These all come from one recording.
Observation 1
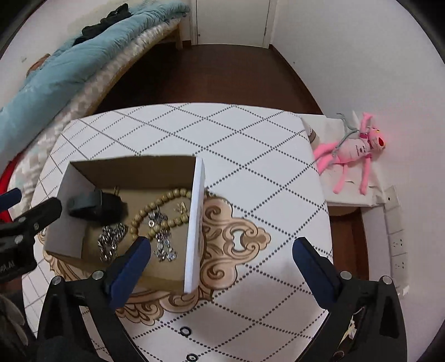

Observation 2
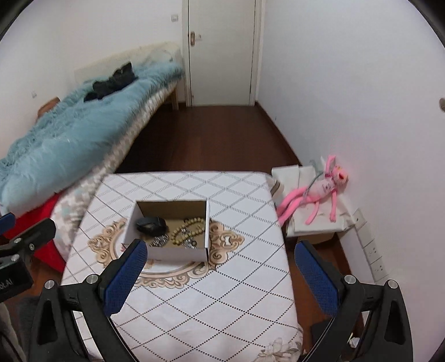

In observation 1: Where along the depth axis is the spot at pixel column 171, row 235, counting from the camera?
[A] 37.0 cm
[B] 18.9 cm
[B] 18.9 cm
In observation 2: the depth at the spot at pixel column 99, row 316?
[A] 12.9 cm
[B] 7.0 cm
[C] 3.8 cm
[C] 3.8 cm
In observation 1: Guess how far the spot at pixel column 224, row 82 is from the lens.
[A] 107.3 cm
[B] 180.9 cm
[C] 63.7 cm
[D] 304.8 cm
[A] 107.3 cm
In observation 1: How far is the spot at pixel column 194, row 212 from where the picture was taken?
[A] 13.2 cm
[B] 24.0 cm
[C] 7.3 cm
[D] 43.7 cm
[A] 13.2 cm
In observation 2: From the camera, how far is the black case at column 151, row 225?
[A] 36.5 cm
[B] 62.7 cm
[A] 36.5 cm
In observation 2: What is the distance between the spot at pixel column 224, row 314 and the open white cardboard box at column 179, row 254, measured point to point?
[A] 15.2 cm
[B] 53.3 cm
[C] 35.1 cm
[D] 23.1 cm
[A] 15.2 cm
